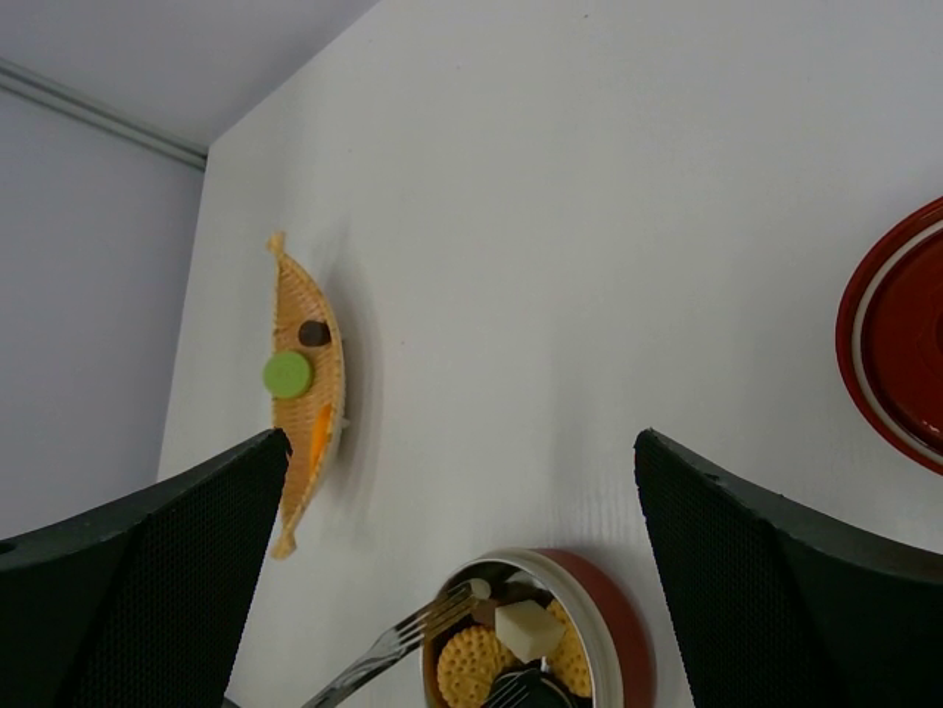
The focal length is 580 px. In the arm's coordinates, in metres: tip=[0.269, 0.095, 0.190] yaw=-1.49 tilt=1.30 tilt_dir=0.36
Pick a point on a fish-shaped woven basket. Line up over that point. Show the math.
Fish-shaped woven basket: at (310, 419)
Going straight down, the gripper lands at: (723, 488)
Gap right in the image ~ -0.351 m
Gap up in the image ~ 0.082 m
Image right, in the arm's axes = (cos(yaw), sin(yaw)) = (cos(-1.49), sin(-1.49)) = (0.081, -0.997)
Image up, in the arm's axes = (-sin(yaw), cos(yaw)) = (0.997, 0.081)
Move = gap right * image right + gap up * image up = -0.351 * (0.081, -0.997) + 0.082 * (0.997, 0.081) = (0.053, 0.357) m
New position = tip + move = (0.269, 0.095) + (0.053, 0.357) = (0.322, 0.452) m
Distance to move = sqrt(0.053**2 + 0.357**2) = 0.361 m
Lined up already (within 0.02 m)? 0.361 >= 0.02, so no
